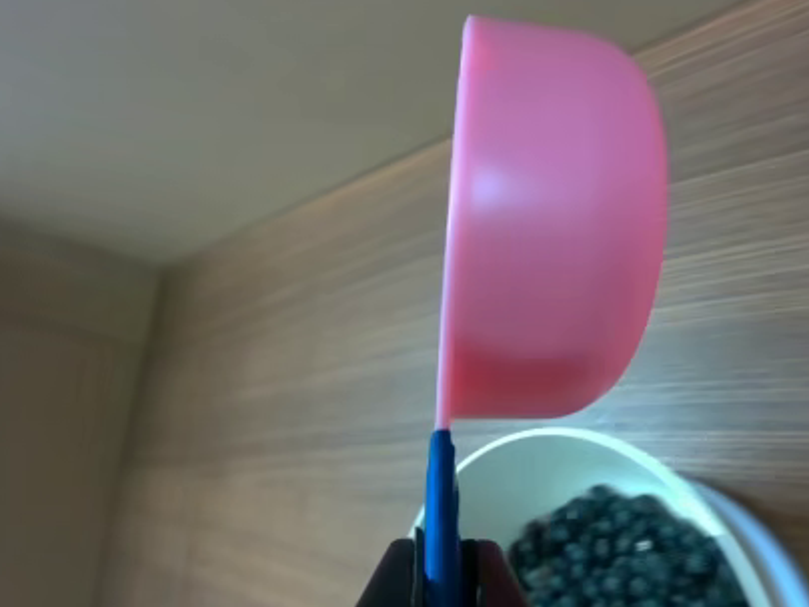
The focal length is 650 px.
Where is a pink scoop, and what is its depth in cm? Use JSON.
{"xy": [559, 171], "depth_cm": 9.4}
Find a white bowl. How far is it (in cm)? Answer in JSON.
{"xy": [537, 467], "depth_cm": 27.8}
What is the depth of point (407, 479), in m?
0.451
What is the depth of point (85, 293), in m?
0.852
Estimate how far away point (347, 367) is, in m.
0.536
